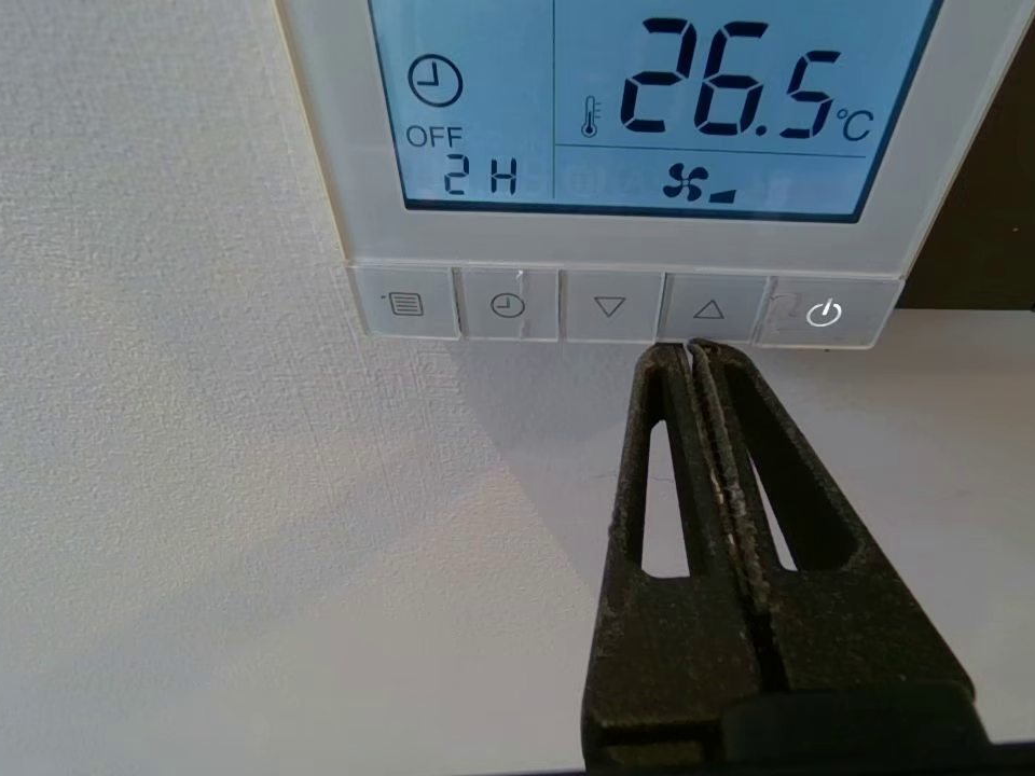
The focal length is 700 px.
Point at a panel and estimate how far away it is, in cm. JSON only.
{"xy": [644, 250], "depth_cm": 10.2}
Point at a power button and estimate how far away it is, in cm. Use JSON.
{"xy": [826, 314], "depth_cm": 11.2}
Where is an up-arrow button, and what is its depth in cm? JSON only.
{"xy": [707, 310], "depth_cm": 11.1}
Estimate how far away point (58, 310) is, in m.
0.13
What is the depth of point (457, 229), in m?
0.10
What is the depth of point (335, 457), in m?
0.16
